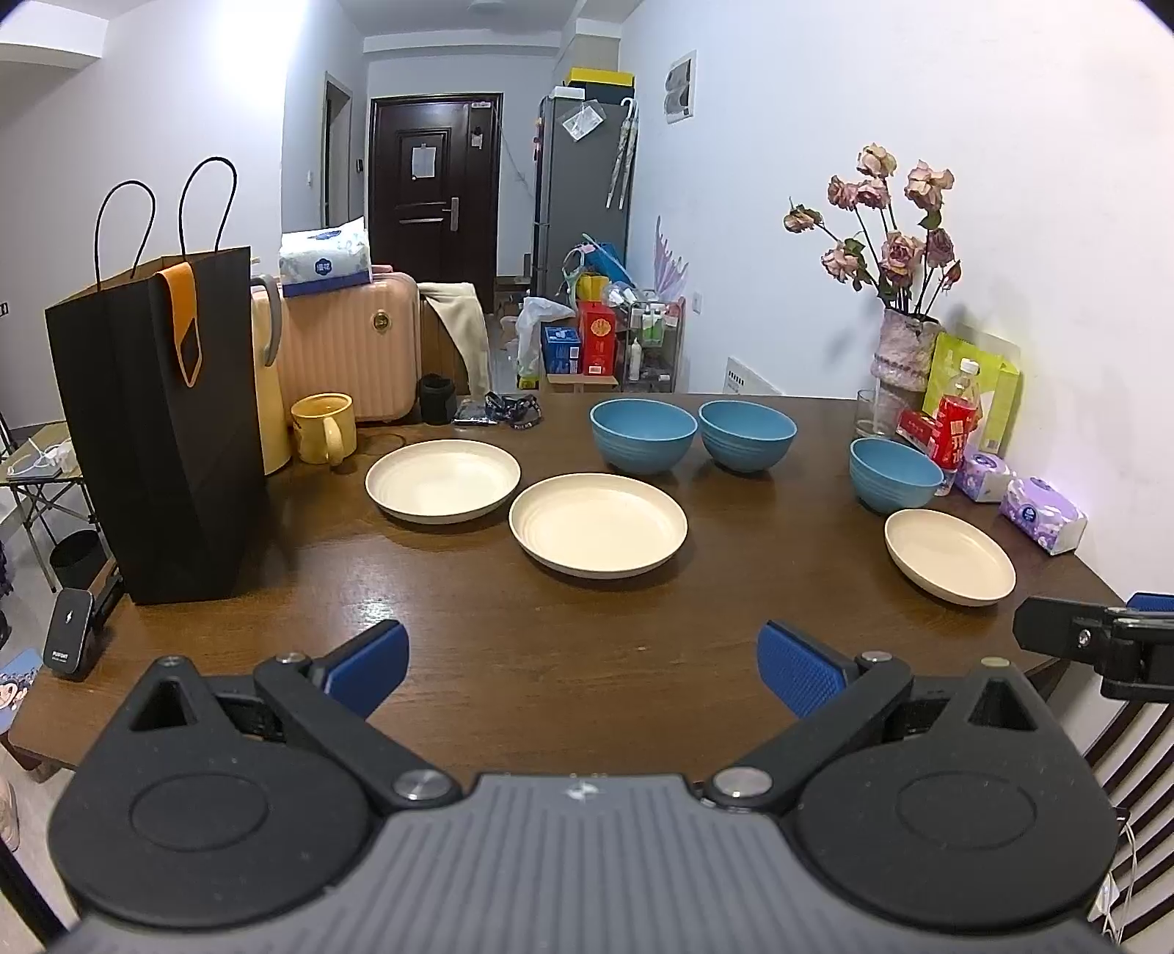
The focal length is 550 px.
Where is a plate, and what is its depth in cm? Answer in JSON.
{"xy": [585, 525], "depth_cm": 66.4}
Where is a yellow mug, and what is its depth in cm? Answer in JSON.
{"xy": [323, 419], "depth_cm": 72.9}
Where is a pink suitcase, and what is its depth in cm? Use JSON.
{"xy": [352, 343], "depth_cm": 81.0}
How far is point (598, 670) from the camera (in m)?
0.471
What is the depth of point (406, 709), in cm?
41.3
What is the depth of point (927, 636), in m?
0.510
